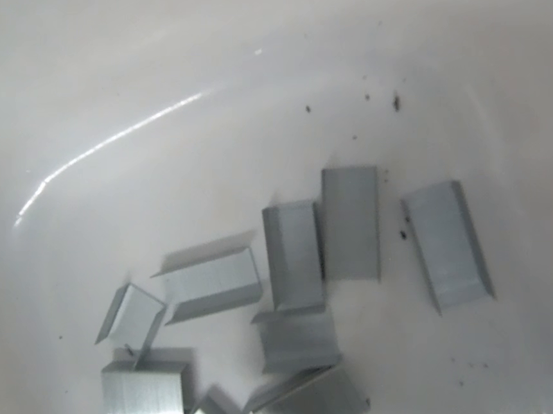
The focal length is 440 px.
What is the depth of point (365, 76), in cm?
10.1
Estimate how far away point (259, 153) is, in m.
0.11
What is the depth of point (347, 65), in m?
0.10
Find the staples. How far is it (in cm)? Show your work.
Location: (290, 256)
Edges: (288, 203), (301, 312)
Apparent size = sqrt((301 - 288)**2 + (312 - 203)**2) = 110 px
True size ~ 2.6 cm
Distance from the camera = focal length * true size / apparent size = 440 * 2.6 / 110 = 10.4 cm
